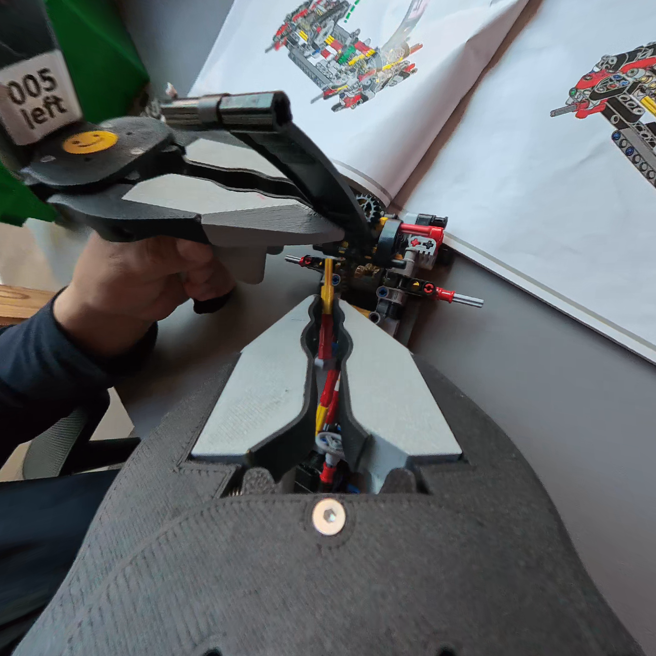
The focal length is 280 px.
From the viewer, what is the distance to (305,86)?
0.733 feet

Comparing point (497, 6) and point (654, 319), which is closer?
point (654, 319)

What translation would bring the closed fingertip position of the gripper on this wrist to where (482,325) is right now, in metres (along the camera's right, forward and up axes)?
(0.090, 0.006, -0.013)

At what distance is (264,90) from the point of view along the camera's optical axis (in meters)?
0.246

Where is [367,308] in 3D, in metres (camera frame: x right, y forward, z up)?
(0.023, 0.164, 0.012)

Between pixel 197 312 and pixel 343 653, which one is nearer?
pixel 343 653

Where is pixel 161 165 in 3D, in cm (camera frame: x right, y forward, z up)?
(-9.1, 15.0, 8.8)

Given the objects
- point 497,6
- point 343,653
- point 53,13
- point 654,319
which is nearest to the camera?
point 343,653

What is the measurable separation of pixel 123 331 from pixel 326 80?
0.251 meters

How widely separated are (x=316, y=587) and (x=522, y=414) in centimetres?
14.8

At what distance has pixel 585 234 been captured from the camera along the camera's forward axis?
140 millimetres

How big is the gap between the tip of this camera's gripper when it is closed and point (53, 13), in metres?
0.382

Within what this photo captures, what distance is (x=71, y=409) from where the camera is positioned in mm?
280

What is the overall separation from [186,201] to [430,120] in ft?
0.491

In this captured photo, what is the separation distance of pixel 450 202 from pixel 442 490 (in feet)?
0.541

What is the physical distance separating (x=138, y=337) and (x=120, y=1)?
492 mm

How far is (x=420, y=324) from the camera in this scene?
17.3 cm

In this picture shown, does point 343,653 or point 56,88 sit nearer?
point 343,653

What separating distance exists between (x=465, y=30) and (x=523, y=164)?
82 mm

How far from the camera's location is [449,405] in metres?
0.077

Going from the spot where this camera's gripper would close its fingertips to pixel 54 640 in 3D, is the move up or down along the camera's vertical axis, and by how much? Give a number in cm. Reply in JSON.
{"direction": "down", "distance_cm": 5.9}

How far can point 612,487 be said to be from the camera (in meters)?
0.129

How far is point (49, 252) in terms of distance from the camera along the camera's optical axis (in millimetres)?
410

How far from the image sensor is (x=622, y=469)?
0.128 m

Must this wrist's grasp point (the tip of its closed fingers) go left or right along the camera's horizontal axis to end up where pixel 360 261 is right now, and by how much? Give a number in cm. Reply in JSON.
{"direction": "right", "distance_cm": 1.8}

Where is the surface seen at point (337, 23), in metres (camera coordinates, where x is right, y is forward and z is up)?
(0.007, 0.216, 0.240)

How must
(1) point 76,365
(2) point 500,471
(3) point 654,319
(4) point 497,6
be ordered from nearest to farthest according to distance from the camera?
(2) point 500,471, (3) point 654,319, (4) point 497,6, (1) point 76,365
